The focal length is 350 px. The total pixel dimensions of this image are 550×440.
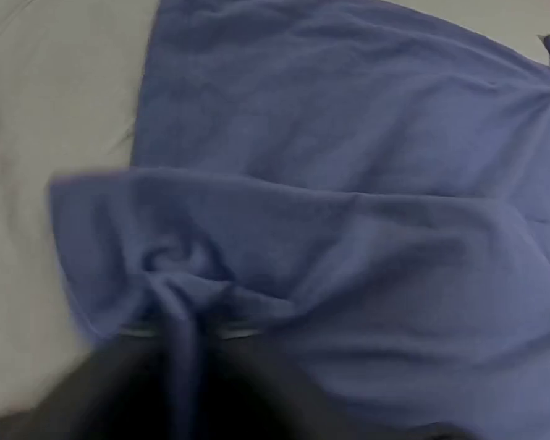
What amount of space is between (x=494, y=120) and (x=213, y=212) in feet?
0.666

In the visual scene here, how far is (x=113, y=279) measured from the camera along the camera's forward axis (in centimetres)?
10.8

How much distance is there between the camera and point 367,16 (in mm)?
206

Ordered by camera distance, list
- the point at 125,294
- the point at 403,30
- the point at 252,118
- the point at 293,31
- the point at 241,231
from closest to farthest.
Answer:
the point at 125,294 → the point at 241,231 → the point at 252,118 → the point at 293,31 → the point at 403,30

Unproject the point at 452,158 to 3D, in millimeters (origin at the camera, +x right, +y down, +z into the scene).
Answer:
(100, -29, 181)

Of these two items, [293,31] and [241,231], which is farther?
[293,31]

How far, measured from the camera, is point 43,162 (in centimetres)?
11.3

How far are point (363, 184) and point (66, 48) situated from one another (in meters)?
0.154

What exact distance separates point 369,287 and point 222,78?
0.372 ft

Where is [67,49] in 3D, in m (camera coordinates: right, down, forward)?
(-0.098, -0.082, 0.134)

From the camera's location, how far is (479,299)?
15.6 cm

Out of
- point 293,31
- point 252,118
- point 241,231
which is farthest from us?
point 293,31

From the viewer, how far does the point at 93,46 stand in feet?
0.454

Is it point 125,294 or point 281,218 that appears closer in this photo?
point 125,294

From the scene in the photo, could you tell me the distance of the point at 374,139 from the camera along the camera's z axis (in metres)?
0.164

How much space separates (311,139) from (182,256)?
0.076 metres

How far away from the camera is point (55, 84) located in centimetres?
12.5

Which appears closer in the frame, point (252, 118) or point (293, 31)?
point (252, 118)

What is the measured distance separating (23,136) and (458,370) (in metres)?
0.214

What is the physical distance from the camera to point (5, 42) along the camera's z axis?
0.402ft

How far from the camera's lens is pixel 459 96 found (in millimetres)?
204

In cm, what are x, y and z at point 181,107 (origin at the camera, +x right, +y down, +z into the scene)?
(-4.0, -4.8, 14.1)

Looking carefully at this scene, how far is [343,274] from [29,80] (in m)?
0.160
